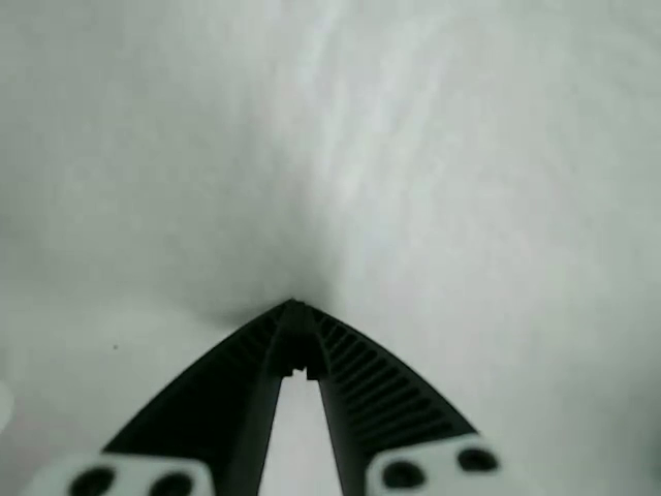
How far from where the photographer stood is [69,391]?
0.133 metres

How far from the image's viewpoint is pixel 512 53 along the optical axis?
105mm

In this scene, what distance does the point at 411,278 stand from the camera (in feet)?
0.393

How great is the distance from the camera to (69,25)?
10.4 cm

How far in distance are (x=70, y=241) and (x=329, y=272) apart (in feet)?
0.218

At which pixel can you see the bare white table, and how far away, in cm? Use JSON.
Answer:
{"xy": [413, 155], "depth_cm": 11.1}

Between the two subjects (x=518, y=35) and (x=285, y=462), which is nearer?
(x=518, y=35)

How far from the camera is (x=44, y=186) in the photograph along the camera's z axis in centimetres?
11.5

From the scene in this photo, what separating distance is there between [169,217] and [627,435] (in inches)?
5.52

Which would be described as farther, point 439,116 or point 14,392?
point 14,392

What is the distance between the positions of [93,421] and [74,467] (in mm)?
72

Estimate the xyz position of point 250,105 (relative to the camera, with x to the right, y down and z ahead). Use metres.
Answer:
(-0.019, -0.033, 0.110)

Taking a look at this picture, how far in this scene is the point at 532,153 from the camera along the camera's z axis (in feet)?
0.362

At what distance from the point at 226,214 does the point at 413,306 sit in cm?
5.4

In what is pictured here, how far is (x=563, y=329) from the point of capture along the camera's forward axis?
124 millimetres

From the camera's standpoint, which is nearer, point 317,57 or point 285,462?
point 317,57

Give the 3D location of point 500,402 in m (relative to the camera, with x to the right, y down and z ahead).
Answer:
(0.047, 0.043, 0.130)

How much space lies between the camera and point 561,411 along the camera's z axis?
5.13 inches
